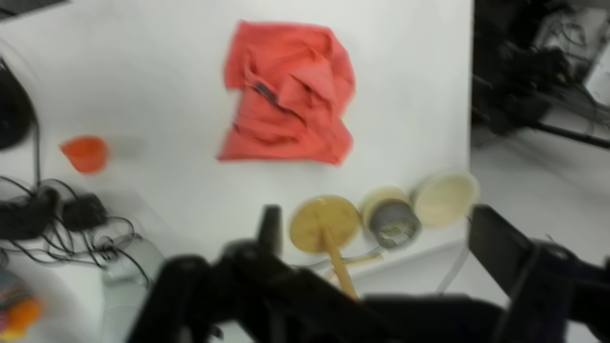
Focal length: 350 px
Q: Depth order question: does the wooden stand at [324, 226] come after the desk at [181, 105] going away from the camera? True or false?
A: True
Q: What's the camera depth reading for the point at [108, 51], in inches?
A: The range from the camera to the point at [108, 51] is 20.8 inches.
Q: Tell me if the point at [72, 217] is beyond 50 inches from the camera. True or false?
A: False
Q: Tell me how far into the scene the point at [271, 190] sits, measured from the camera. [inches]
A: Relative to the camera, the point at [271, 190] sits at a depth of 28.5 inches.
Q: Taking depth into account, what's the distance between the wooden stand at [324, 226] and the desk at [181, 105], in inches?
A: A straight line from the wooden stand at [324, 226] to the desk at [181, 105] would be 15.3 inches long.
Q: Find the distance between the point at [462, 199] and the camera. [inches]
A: The picture puts the point at [462, 199] at a depth of 32.6 inches.
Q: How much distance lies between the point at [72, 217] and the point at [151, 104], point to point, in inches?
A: distance from the point at [72, 217] to the point at [151, 104] is roughly 9.6 inches
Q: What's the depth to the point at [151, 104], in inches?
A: The point at [151, 104] sits 22.9 inches from the camera.
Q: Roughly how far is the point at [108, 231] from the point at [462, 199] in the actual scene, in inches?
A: A string stretched from the point at [108, 231] to the point at [462, 199] would measure 30.5 inches.
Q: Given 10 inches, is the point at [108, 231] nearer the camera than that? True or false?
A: False
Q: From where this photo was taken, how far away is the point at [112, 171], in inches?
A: In this image, the depth of the point at [112, 171] is roughly 24.8 inches.
